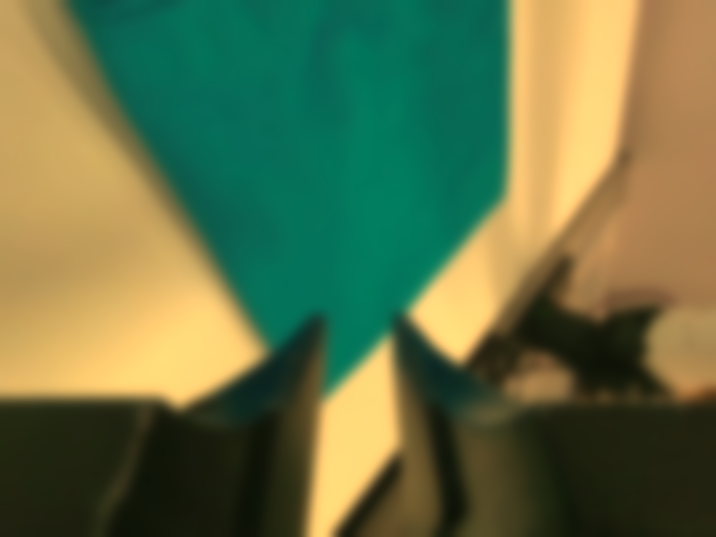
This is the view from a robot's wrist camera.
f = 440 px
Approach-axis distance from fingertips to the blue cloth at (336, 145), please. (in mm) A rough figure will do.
About 90 millimetres
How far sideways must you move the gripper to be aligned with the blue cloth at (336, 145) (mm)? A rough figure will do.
Left by 10 millimetres
